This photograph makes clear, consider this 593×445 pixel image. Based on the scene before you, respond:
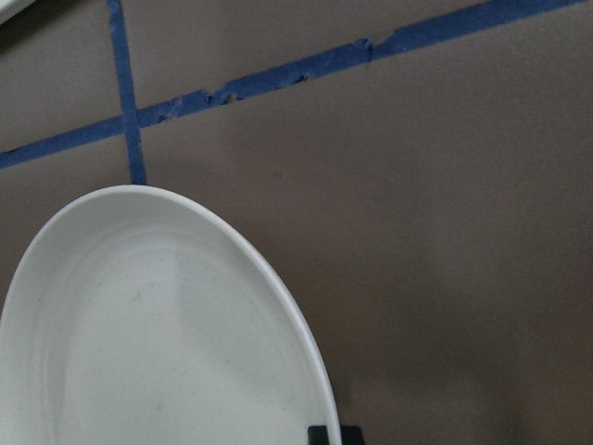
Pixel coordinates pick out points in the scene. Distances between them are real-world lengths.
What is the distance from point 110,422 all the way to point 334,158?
0.591 feet

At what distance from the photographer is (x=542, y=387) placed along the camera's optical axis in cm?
15.3

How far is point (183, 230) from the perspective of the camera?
0.194 metres

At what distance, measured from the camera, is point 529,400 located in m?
0.155

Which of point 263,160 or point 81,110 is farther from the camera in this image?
point 81,110

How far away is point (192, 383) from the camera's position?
0.203 m

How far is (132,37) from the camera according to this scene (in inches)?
8.65

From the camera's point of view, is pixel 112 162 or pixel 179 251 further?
pixel 112 162

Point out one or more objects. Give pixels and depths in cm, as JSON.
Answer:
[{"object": "plate", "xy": [140, 324], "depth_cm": 21.7}]

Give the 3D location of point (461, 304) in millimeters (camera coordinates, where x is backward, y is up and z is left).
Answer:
(-163, -32, -62)

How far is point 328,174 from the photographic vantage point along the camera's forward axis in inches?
7.14

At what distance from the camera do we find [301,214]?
0.612 ft

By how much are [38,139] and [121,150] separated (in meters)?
0.064

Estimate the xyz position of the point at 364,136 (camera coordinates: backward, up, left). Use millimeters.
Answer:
(-175, 34, -27)

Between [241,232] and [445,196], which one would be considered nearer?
[445,196]

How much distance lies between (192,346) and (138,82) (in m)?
0.135

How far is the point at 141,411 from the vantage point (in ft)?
0.709

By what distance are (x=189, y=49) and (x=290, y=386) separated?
162 mm
